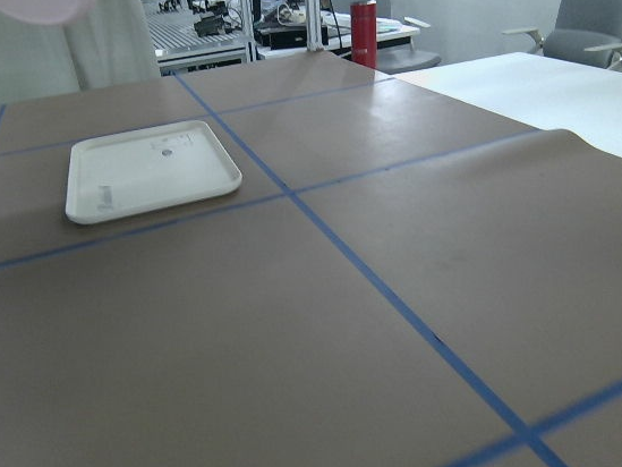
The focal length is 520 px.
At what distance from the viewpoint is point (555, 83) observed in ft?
4.470

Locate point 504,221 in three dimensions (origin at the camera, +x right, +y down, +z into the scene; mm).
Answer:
(203, -13, 555)

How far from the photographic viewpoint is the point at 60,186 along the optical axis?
73.0 cm

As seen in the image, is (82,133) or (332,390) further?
(82,133)

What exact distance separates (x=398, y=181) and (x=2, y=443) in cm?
49.1

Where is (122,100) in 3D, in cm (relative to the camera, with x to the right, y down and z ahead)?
(-41.4, -29.3, 113.6)

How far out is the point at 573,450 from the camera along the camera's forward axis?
1.040 feet

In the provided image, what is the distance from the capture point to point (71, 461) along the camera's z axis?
33.3 cm

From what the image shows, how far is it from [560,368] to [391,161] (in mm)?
404

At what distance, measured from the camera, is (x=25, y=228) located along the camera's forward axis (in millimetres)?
625

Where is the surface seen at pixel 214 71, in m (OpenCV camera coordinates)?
(-0.242, -0.406, 1.303)

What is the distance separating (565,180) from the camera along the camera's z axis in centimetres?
62.8

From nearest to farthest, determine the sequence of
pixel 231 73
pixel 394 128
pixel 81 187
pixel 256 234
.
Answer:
pixel 256 234
pixel 81 187
pixel 394 128
pixel 231 73

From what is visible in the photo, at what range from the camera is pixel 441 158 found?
71.6 cm

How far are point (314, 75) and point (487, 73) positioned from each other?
59.9 centimetres

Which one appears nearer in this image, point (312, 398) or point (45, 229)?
point (312, 398)

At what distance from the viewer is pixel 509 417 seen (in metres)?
0.341

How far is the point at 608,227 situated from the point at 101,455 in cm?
49.6

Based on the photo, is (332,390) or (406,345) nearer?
(332,390)

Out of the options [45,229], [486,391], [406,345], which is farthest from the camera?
[45,229]

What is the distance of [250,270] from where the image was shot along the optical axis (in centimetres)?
51.0

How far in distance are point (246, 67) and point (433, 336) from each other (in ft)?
3.521

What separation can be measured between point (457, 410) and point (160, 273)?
30.6cm
